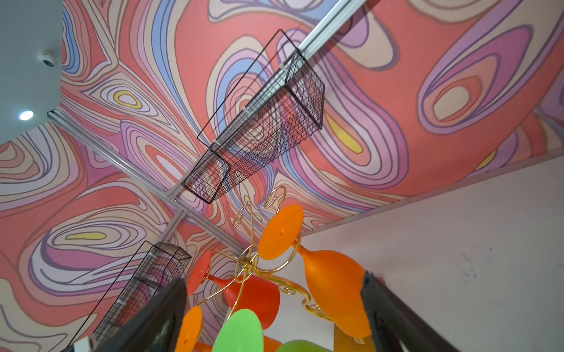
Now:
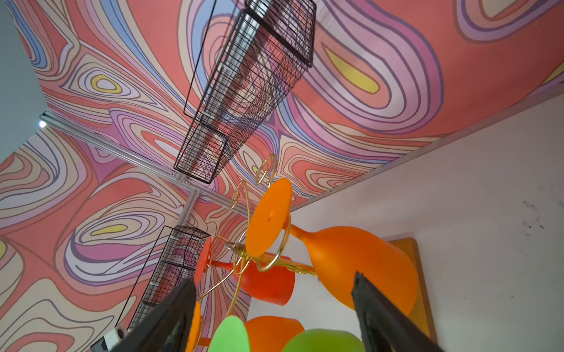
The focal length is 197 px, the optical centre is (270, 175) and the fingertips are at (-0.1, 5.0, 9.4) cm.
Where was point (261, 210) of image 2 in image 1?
[273, 226]
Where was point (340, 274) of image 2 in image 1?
[331, 289]
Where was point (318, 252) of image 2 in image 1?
[314, 267]
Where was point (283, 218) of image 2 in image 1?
[294, 234]
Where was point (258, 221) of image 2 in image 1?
[270, 234]
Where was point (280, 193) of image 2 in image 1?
[291, 214]
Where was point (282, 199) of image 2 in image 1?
[293, 219]
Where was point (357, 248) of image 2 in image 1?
[344, 270]
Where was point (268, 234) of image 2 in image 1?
[279, 245]
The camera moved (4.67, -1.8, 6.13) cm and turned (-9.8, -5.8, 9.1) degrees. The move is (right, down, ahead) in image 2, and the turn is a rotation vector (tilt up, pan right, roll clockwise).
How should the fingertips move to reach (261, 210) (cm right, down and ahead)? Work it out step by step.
Same point in image 1: (273, 226)
Lens distortion: small
With the camera's turn undone = (273, 226) rotated by (9.8, 5.8, -9.1) degrees = (298, 189)
Shift in x = 298 - 261 = 37 px
Pixels from centre = 298 - 270 = 28 px
Depth = (focal length × move right - pixels from centre × move ahead) / shift = (197 × 4.67 - 28 × 6.13) / 37 = (919.99 - 171.64) / 37 = 748.35 / 37 = 20.2 cm
Right of the camera ≈ -0.9 cm
Down from the camera ≈ 3.4 cm
From the fingertips = (right, down, depth) - fingertips = (-0.9, 3.4, 20.2) - (-0.1, 5.0, 9.4) = (-0.8, -1.6, 10.8) cm
Would closing now pinch that exact spot? no
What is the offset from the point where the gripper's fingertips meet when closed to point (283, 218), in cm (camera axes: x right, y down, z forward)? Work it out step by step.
Same point in image 1: (294, 234)
Lens distortion: small
With the camera's turn undone = (294, 234) rotated by (9.8, 5.8, -9.1) degrees = (320, 194)
Shift in x = 320 - 283 = 37 px
Pixels from centre = 320 - 270 = 50 px
Depth = (focal length × move right - pixels from centre × move ahead) / shift = (197 × 4.67 - 50 × 6.13) / 37 = (919.99 - 306.5) / 37 = 613.49 / 37 = 16.6 cm
Right of the camera ≈ 1.0 cm
Down from the camera ≈ 3.4 cm
From the fingertips = (right, down, depth) - fingertips = (1.0, 3.4, 16.6) - (-0.1, 5.0, 9.4) = (1.1, -1.6, 7.2) cm
Would closing now pinch that exact spot? no
